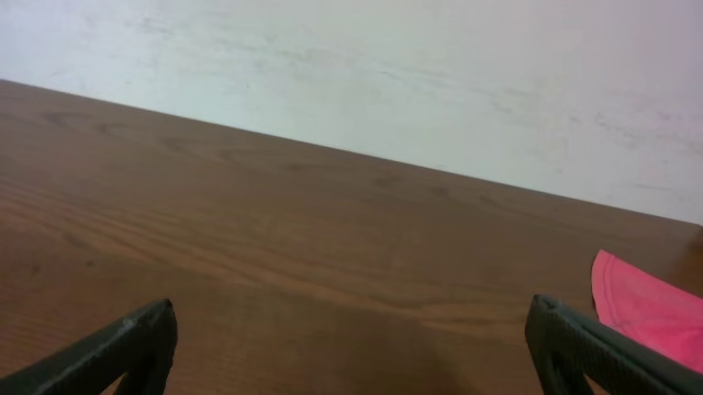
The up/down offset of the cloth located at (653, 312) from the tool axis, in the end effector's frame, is 20 cm down.
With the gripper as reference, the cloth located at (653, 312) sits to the right.
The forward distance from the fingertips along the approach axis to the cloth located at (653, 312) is 22 cm.
